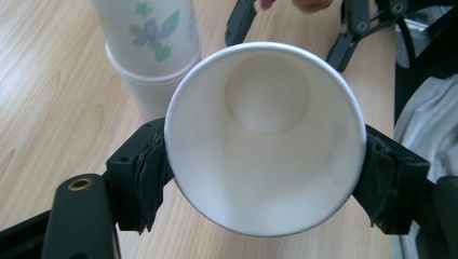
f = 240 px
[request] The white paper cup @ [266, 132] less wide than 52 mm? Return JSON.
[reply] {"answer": false}
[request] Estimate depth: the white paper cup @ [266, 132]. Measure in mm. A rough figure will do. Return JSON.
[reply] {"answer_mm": 159}
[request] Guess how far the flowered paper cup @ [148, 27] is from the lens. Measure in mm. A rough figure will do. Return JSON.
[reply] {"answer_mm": 134}
